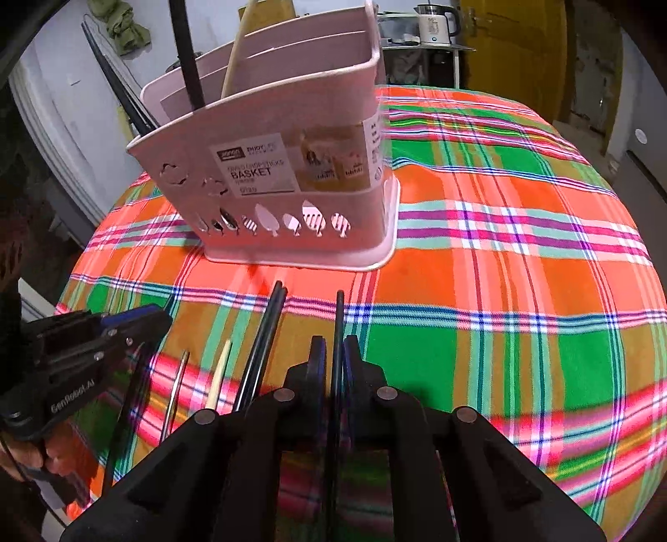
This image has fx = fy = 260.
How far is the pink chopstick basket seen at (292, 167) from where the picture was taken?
Depth: 102 mm.

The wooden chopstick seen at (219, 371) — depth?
129 mm from the camera.

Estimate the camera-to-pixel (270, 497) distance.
It's about 41 mm away.

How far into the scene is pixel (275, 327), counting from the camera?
139 mm from the camera.

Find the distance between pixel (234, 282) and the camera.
The depth is 165 mm.

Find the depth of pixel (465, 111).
Pixel (465, 111) sits about 234 mm away.

